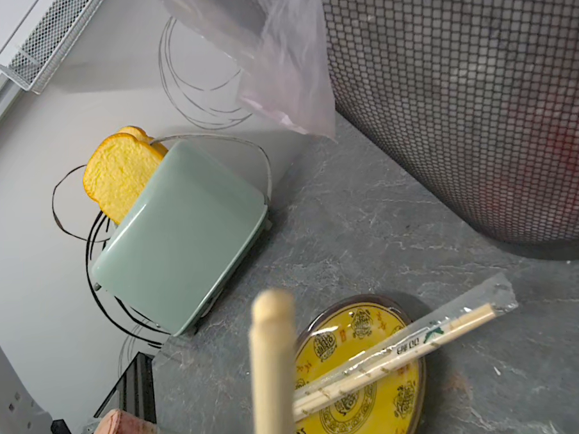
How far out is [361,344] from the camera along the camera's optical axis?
0.33 metres

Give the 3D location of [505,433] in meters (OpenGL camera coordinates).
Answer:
(0.111, -0.105, -0.222)

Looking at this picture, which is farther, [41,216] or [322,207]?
[41,216]

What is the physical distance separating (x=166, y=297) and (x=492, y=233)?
16.78 inches

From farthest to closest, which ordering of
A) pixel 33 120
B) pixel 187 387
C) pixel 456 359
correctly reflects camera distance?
1. pixel 33 120
2. pixel 187 387
3. pixel 456 359

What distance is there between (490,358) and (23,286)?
0.68 m

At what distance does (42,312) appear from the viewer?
2.228ft

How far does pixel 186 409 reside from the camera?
498mm

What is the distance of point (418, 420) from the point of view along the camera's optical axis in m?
0.25

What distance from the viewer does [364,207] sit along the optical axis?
0.46 metres

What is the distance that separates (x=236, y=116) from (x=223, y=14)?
0.55 meters

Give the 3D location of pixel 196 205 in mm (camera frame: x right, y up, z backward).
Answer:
(-120, 13, -549)

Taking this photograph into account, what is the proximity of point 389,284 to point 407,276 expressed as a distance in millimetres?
18

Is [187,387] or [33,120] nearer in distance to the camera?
[187,387]

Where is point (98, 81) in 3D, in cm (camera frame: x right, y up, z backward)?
(-29.2, 19.1, -65.2)

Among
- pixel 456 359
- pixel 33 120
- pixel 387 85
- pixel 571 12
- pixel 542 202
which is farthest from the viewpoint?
pixel 33 120

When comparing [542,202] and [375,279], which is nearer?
[542,202]

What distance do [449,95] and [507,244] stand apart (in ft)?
0.41

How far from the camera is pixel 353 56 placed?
190mm

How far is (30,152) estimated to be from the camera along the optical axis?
2.080 feet

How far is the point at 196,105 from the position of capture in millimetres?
707

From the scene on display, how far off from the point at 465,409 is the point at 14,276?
2.205 ft

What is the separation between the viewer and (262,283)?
20.89 inches
